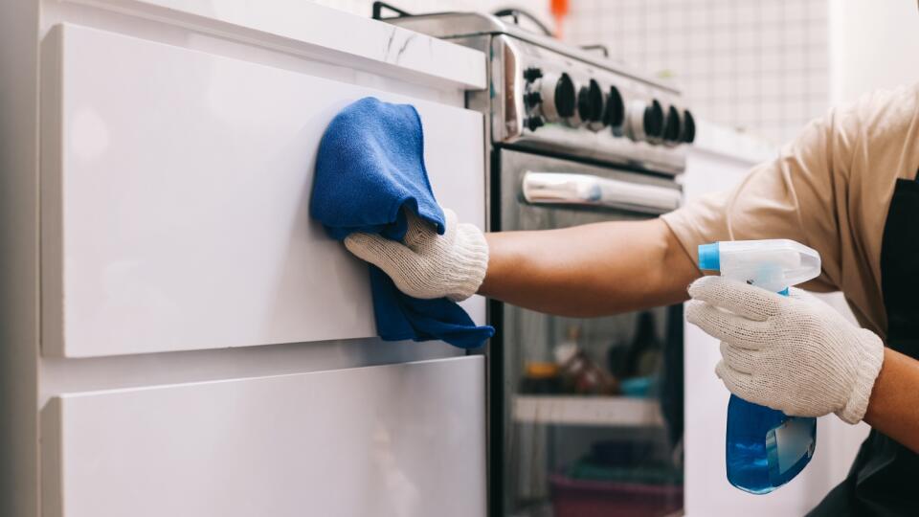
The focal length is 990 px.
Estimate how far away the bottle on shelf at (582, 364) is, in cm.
138.8
